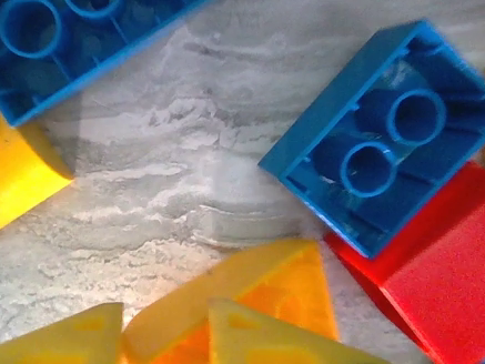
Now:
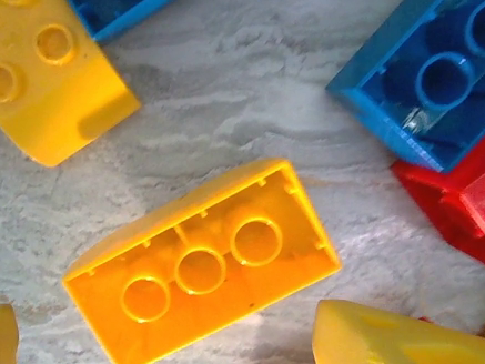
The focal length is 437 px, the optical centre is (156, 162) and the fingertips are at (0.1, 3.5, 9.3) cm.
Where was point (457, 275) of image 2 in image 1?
[391, 342]
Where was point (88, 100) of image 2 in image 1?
[9, 183]
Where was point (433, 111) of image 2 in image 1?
[358, 197]
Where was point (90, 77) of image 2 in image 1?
[11, 160]
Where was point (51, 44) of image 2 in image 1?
out of view
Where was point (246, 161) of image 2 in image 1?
[180, 234]
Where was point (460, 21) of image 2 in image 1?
[383, 110]
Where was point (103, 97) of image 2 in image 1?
[26, 179]
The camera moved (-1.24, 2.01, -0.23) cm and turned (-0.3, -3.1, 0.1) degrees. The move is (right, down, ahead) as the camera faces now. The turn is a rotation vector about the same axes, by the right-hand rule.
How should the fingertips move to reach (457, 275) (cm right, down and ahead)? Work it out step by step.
In image 1: (391, 342)
Lens distortion: small
With the camera's turn undone = (391, 342) rotated by (0.3, 3.1, -0.1) degrees = (422, 345)
Shift in y = 345 - 275 = 70 px
Pixels from centre = 345 - 162 = 183 px
Depth = (focal length × move down - pixels from centre × move ahead) / shift = (437 × 2.01 - 183 × (-0.23)) / 70 = (878.37 - (-42.09)) / 70 = 920.46 / 70 = 13.1 cm
Right of the camera ≈ 9.2 cm
Down from the camera ≈ 3.4 cm
Offset = (right, down, depth) - fingertips = (9.2, 3.4, 13.1) - (0.1, 3.5, 9.3) = (9.1, -0.1, 3.8) cm
Between the fingers? no
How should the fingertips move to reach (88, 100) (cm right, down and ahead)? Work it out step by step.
In image 1: (9, 183)
Lens distortion: small
With the camera's turn undone = (9, 183) rotated by (0.3, 3.1, -0.1) degrees = (35, 181)
Shift in y = 181 - 100 = 81 px
Pixels from centre = 181 - 162 = 19 px
Depth = (focal length × move down - pixels from centre × move ahead) / shift = (437 × 2.01 - 19 × (-0.23)) / 81 = (878.37 - (-4.37)) / 81 = 882.74 / 81 = 10.9 cm
Right of the camera = (x - centre x) × depth / focal length = (88 - 156) × 10.9 / 437 = -1.7 cm
Down from the camera = (y - centre y) × depth / focal length = (100 - 162) × 10.9 / 437 = -1.5 cm
Offset = (right, down, depth) - fingertips = (-1.7, -1.5, 10.9) - (0.1, 3.5, 9.3) = (-1.8, -5.0, 1.6) cm
Between the fingers? no
